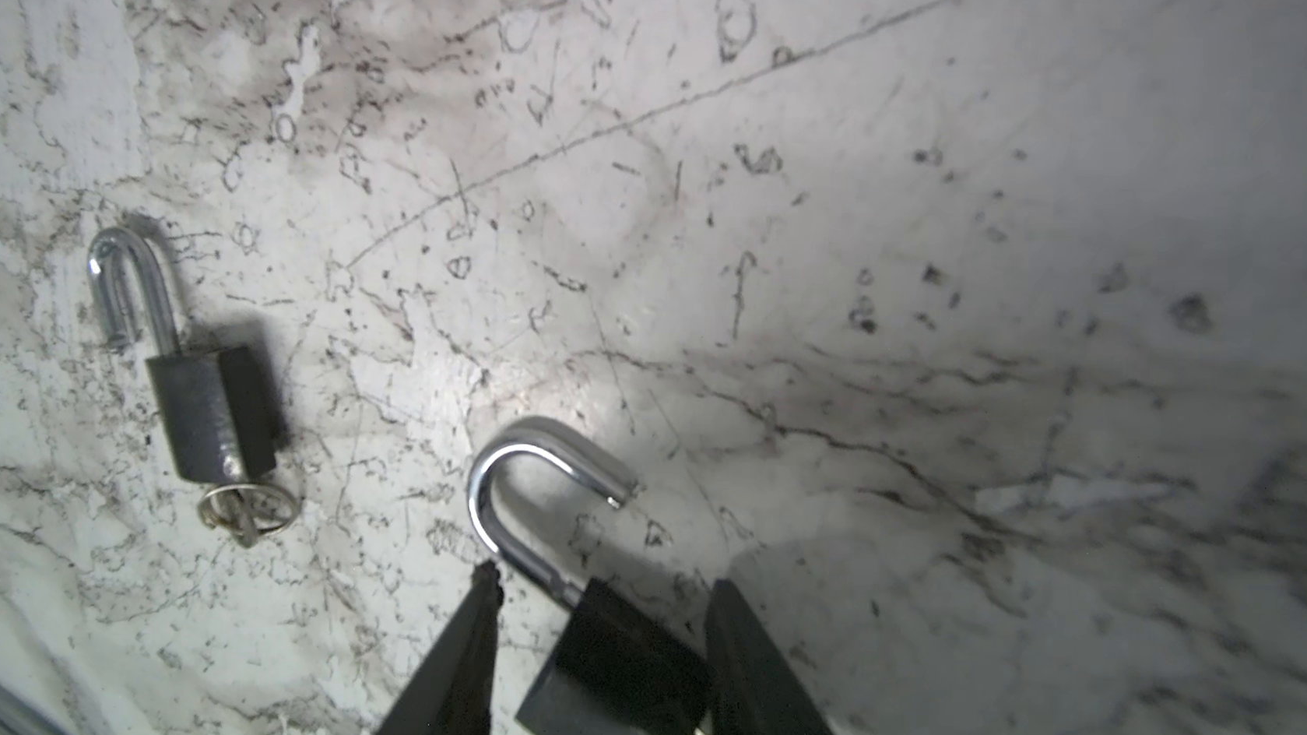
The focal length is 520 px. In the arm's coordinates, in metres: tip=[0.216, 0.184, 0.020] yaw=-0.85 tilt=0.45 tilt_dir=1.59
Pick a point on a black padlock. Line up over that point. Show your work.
Black padlock: pixel (609, 685)
Spot straight below the gripper: (607, 603)
Offset right in the picture ≈ 0.002 m
Offset up in the picture ≈ -0.013 m
Picture right, in the arm's axes = (cos(yaw), sin(yaw)) = (cos(-0.85), sin(-0.85)) = (0.660, -0.751)
Picture up, in the arm's axes = (-sin(yaw), cos(yaw)) = (0.751, 0.660)
Move = offset right * picture right + offset up * picture up = 0.002 * (0.660, -0.751) + (-0.013) * (0.751, 0.660) = (-0.008, -0.010) m
Target = tip + move = (0.216, 0.184) + (-0.008, -0.010) = (0.208, 0.174) m
Length of the move = sqrt((-0.008)^2 + (-0.010)^2) = 0.013 m
Lined up to begin with (within 0.02 m)? 0.013 < 0.02, so yes
